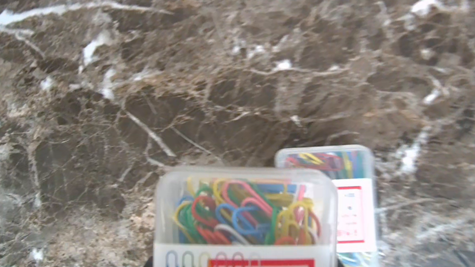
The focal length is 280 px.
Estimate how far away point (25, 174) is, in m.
0.182
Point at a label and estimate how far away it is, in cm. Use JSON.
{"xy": [354, 189], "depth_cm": 14.5}
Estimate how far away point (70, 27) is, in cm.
18.6
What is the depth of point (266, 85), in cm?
17.6
